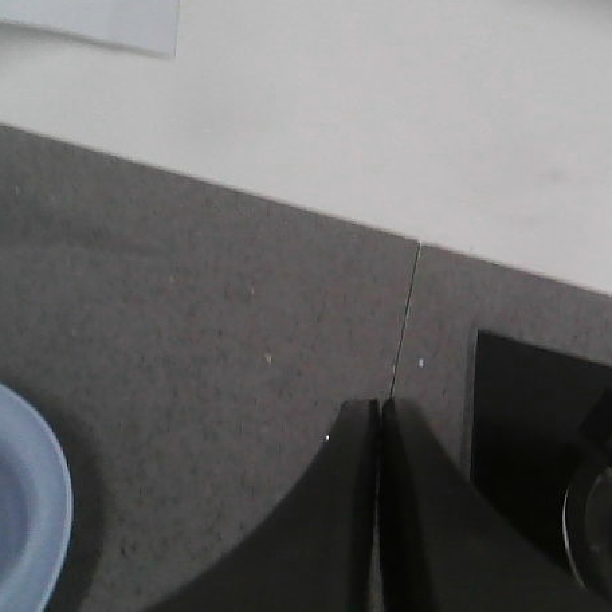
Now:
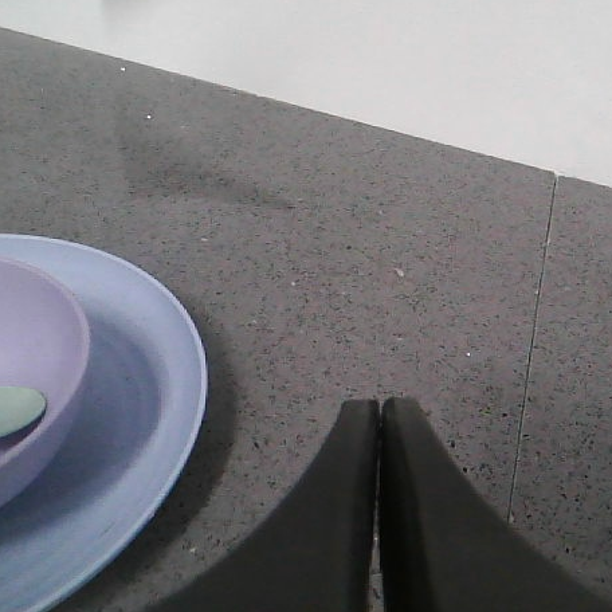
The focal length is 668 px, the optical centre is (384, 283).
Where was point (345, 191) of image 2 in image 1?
[220, 270]
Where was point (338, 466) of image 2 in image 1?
on the gripper
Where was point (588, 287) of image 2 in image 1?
[439, 361]
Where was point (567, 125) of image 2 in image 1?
[425, 203]
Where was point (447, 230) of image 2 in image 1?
[316, 307]
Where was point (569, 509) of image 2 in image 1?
hidden
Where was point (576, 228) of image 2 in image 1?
[433, 299]
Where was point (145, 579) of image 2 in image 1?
out of view
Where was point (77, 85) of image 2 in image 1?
out of view
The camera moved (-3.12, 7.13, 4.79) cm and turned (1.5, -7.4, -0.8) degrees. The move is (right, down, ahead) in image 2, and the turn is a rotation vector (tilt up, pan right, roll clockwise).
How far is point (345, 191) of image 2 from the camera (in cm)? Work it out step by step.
Same point in image 1: (220, 270)
Lens distortion: small
Without the rotation = (220, 270) rotated by (-1.5, 7.4, 0.8) degrees = (309, 286)
Shift in y = 286 − 191 = 95 px
Pixels from centre = 286 − 283 = 3 px
Depth = (focal length × move down − pixels from centre × move ahead) ÷ shift = (668 × 7.13 − 3 × 4.79) ÷ 95 = (4762.84 − 14.37) ÷ 95 = 4748.47 ÷ 95 = 50.0 cm
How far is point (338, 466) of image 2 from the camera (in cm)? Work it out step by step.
Same point in image 1: it moves with the camera, so can't triangulate
Estimated depth ≈ 9.2 cm
